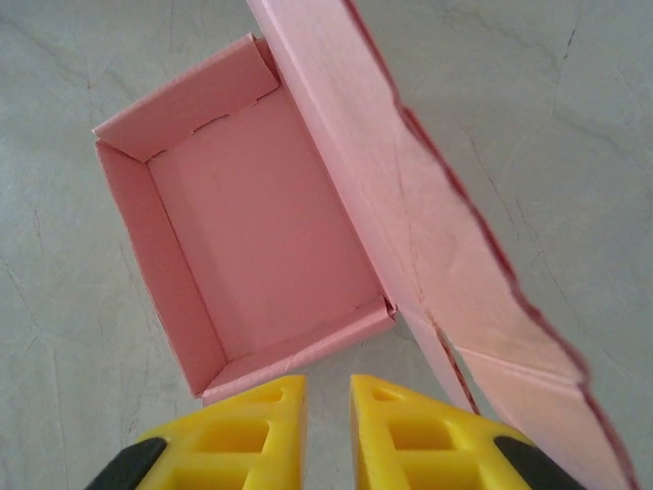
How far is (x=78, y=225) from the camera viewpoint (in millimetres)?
271

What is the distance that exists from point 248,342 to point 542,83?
217 millimetres

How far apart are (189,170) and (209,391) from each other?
13.3cm

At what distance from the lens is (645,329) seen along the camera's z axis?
189mm

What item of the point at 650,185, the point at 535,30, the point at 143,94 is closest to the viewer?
the point at 650,185

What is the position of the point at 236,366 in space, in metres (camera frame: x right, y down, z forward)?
(-0.046, 0.065, 0.216)

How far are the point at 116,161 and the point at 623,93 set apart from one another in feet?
0.905

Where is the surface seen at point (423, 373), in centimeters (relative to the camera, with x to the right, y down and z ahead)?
(5.4, 6.6, 21.0)

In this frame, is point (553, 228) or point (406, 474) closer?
point (406, 474)

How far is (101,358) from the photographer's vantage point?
254 mm

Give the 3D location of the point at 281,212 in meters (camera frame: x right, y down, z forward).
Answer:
(-0.024, -0.020, 0.236)

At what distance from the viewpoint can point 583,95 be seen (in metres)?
0.209

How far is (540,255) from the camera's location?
20.4 cm

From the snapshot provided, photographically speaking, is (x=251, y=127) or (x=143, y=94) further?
(x=143, y=94)

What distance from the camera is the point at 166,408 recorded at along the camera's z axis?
0.784 ft

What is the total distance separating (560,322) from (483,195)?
0.244ft

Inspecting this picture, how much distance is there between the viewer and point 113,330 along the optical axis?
0.254m

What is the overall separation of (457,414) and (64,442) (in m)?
0.277

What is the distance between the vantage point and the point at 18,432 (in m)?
0.260

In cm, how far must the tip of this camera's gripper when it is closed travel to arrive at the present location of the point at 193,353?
13.9

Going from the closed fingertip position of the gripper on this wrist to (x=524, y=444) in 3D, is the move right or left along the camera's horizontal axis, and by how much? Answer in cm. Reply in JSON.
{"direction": "right", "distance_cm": 3.0}

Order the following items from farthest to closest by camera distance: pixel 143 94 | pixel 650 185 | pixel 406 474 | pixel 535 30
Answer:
pixel 143 94 → pixel 535 30 → pixel 650 185 → pixel 406 474

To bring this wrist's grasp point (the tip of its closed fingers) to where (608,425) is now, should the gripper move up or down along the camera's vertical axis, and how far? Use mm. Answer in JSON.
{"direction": "down", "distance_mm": 49}

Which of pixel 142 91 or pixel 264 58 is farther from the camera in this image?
pixel 142 91

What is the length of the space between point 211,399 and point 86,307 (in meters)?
0.128

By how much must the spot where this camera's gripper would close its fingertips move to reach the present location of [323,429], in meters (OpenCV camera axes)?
(0.000, 0.064, 0.125)

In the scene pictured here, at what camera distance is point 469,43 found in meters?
0.226
